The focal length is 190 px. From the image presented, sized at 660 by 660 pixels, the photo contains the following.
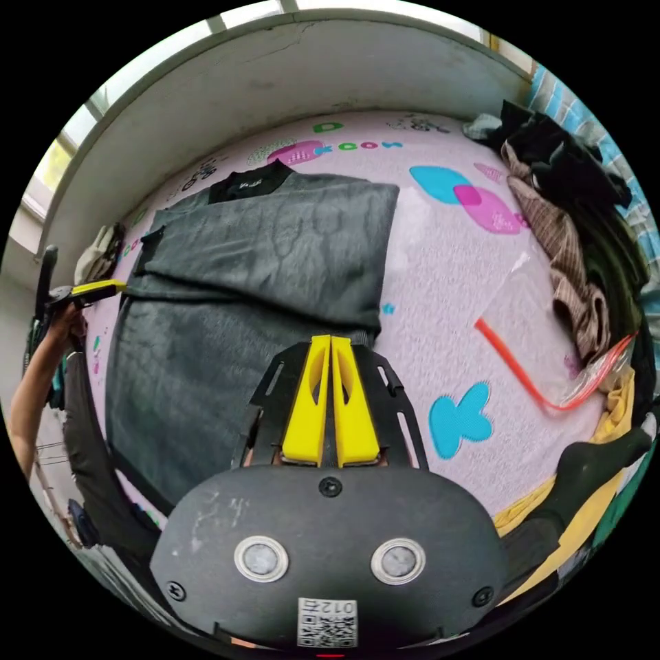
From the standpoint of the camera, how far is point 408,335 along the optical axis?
0.224 meters

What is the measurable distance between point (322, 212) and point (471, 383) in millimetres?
305

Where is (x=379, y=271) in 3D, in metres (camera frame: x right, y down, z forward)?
(0.056, -0.076, 0.214)

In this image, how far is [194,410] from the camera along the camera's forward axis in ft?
0.754

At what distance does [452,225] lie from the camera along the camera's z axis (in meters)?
0.250

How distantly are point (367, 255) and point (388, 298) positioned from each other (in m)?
0.060

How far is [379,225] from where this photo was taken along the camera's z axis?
0.221 meters

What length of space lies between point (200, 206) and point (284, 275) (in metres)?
0.352

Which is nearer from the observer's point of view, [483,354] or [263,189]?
[483,354]

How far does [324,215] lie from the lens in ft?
0.794

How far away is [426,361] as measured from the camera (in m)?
0.214

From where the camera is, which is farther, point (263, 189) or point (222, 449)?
point (263, 189)

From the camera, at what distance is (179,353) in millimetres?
252

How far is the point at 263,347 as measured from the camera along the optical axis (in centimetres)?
23.5

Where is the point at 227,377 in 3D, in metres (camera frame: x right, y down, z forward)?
(-0.140, 0.055, 0.234)

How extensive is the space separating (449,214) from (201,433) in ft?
1.714

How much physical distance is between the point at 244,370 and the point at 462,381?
27.6cm

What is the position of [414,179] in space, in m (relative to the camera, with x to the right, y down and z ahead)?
(0.160, -0.305, 0.280)

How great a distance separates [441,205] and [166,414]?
0.588 m

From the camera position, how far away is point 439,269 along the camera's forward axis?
23.6cm
